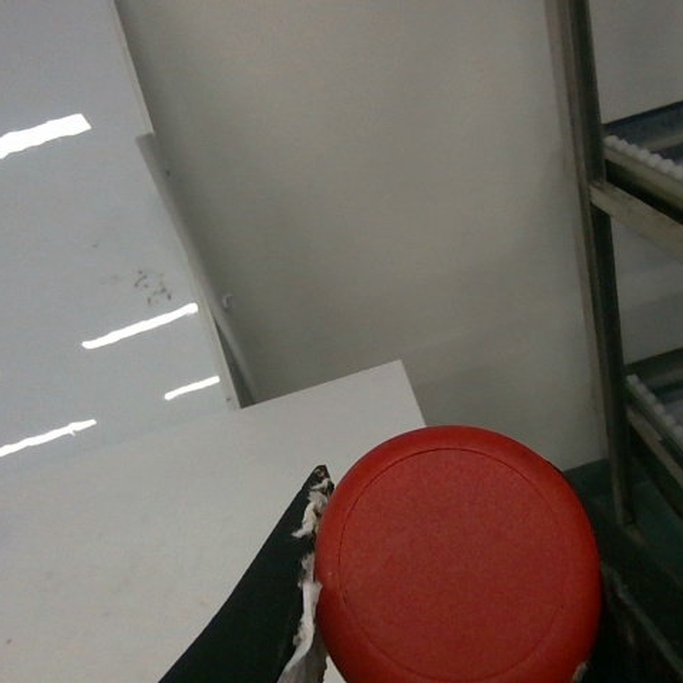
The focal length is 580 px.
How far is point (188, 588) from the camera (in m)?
0.559
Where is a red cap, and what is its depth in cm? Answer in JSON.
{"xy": [457, 554], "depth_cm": 7.1}
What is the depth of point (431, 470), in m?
0.077
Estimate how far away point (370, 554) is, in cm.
7.2
